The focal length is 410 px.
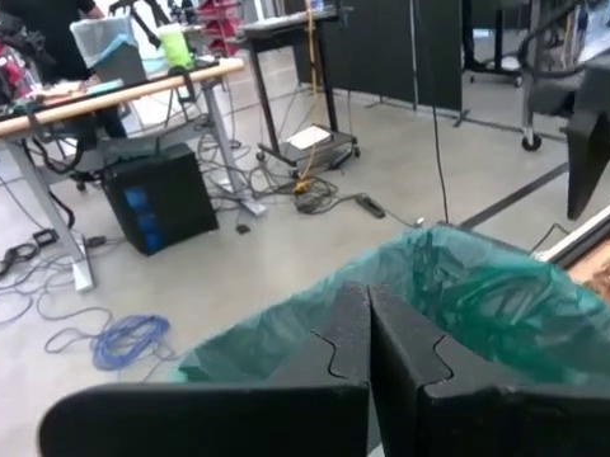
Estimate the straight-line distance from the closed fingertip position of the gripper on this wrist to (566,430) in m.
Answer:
0.074

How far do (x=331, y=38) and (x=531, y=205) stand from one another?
2679mm

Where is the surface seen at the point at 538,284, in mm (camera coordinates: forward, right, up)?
(197, 117, -28)

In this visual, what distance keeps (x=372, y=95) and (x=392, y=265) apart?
12.952 ft

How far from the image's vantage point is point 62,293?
2.208 m

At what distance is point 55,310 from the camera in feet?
6.832

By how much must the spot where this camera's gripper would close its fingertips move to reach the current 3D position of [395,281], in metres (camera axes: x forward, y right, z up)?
(0.141, 0.038, -0.012)

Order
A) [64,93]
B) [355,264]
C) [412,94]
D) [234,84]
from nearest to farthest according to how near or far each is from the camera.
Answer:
[355,264] < [64,93] < [412,94] < [234,84]

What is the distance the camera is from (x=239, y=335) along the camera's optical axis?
22.3 cm

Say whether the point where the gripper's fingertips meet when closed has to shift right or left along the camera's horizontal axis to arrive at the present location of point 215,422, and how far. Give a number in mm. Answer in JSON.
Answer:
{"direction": "left", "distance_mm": 25}

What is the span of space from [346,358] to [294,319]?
0.170m

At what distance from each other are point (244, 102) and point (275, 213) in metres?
1.975

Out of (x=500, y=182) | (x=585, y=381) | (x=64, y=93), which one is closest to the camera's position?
(x=585, y=381)

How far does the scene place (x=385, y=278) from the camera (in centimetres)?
24.6

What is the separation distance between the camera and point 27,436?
1.457 meters

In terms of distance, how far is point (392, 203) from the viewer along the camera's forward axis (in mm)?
2324

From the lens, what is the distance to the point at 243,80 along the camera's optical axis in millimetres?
4219

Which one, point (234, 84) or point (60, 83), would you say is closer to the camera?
point (60, 83)

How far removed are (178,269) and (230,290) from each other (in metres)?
0.404

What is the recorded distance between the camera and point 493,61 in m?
3.690

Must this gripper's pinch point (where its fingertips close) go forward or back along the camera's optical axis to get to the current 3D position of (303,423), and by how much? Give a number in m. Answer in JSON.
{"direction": "back", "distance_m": 0.074}

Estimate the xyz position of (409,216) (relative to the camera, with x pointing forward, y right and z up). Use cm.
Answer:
(217.9, 56.4, 6.5)

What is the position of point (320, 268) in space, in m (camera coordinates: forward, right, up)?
(1.951, 0.078, -0.189)

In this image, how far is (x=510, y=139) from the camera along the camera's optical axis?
276.3 cm

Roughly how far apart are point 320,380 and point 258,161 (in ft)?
10.109

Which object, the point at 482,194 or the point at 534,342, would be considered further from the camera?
the point at 482,194

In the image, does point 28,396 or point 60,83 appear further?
point 60,83
